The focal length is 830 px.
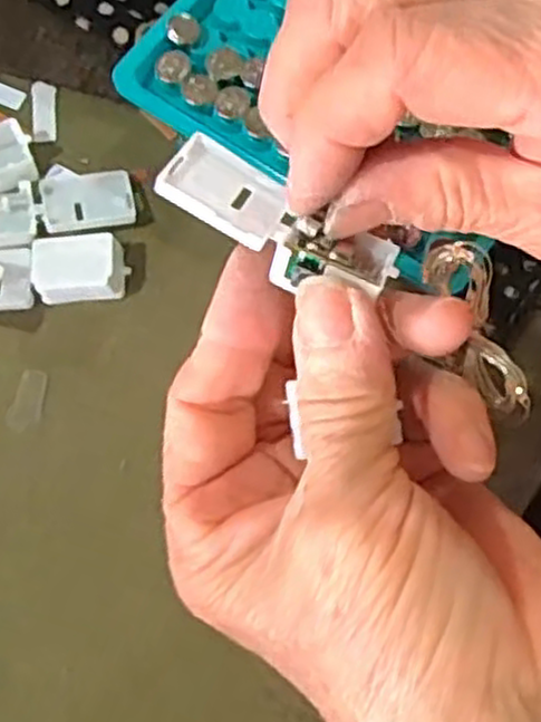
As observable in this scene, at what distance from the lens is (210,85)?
0.27 meters

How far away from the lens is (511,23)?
0.476ft

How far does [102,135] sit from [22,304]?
6.3 cm

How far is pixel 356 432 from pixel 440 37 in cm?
8.0

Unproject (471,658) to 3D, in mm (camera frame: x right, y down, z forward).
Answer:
(39, 58, 162)

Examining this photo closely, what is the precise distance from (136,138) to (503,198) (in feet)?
0.48

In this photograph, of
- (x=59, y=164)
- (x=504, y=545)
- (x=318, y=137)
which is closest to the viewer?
(x=318, y=137)

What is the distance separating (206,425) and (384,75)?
91 mm

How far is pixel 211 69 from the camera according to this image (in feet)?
0.88

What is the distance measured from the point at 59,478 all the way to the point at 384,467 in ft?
0.39

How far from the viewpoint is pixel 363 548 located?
16.3 cm

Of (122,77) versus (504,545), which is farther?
(122,77)

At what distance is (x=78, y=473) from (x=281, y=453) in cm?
7.5

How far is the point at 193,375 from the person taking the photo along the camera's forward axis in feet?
0.65

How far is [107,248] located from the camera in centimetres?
25.9

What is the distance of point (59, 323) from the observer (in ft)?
0.88

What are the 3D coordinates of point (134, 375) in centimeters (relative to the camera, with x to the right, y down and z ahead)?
(-4.1, 0.4, 26.4)

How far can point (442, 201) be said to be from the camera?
17.8cm

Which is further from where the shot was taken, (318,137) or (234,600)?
(234,600)

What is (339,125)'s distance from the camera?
0.525 feet

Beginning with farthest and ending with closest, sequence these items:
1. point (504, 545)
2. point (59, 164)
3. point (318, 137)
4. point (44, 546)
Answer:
point (59, 164) → point (44, 546) → point (504, 545) → point (318, 137)

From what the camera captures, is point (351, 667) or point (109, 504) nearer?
point (351, 667)

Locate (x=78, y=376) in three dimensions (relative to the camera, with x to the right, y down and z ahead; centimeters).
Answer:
(-5.7, 0.4, 26.4)
